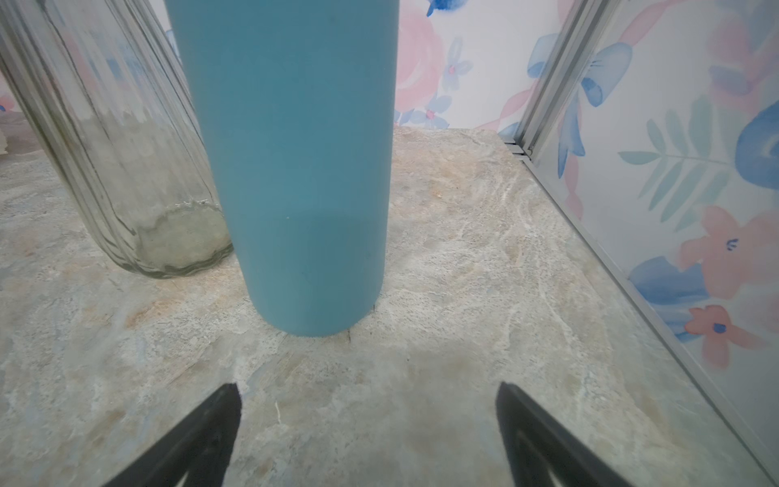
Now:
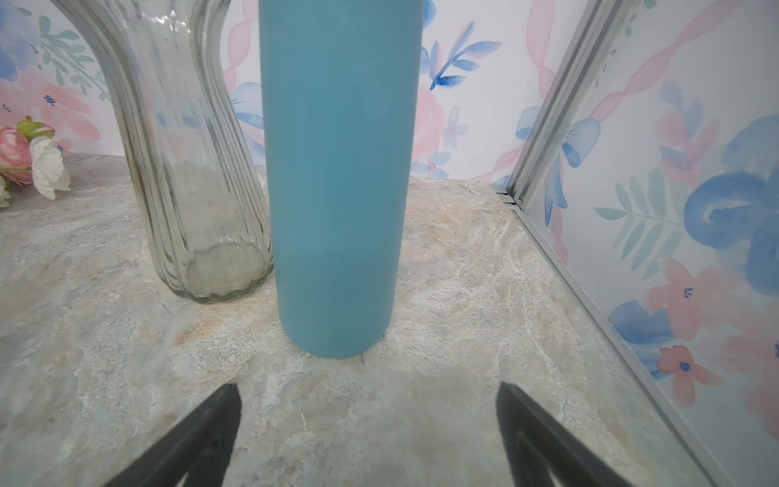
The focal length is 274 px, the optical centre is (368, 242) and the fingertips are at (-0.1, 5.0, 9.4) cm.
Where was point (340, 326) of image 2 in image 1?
[316, 300]
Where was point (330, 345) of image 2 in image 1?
[308, 323]
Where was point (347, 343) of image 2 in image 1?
[329, 319]
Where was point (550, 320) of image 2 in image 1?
[567, 282]
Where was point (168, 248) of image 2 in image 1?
[102, 215]
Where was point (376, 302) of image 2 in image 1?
[360, 269]
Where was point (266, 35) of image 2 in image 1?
out of view
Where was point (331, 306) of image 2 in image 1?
[301, 276]
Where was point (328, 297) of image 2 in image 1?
[296, 266]
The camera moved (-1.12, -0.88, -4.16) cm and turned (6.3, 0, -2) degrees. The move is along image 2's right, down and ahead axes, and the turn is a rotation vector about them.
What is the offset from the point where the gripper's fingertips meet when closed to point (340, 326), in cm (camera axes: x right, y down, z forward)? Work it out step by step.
Match in image 1: (316, 300)
Lens distortion: small
With the camera's turn undone = (316, 300) rotated by (-6.3, 0, 2) degrees = (312, 330)
Parallax in x = 312 - 340 = -28 px
Pixels from centre = 312 - 368 = -56 px
Depth = (focal length * move right - pixels from centre * move ahead) / parallax = (274 * (-1.12) - (-56) * (-4.16)) / (-28) = (-306.88 - 232.96) / (-28) = -539.84 / (-28) = 19.3 cm
Right of the camera ≈ -2.0 cm
Down from the camera ≈ 5.5 cm
Offset = (right, down, depth) - fingertips = (-2.0, 5.5, 19.3) - (-0.1, 5.0, 9.4) = (-1.9, 0.5, 9.9) cm
Is that point where the fingertips would close? no
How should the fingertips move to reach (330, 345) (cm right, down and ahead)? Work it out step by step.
Match in image 1: (308, 323)
Lens distortion: small
With the camera's turn undone = (308, 323) rotated by (-6.3, 0, 2) degrees = (302, 355)
Parallax in x = 302 - 330 = -28 px
Pixels from centre = 302 - 368 = -66 px
Depth = (focal length * move right - pixels from centre * move ahead) / parallax = (274 * (-1.12) - (-66) * (-4.16)) / (-28) = (-306.88 - 274.56) / (-28) = -581.44 / (-28) = 20.8 cm
Right of the camera ≈ -2.9 cm
Down from the camera ≈ 7.3 cm
Offset = (right, down, depth) - fingertips = (-2.9, 7.3, 20.8) - (-0.1, 5.0, 9.4) = (-2.8, 2.3, 11.4) cm
Is that point where the fingertips would close? no
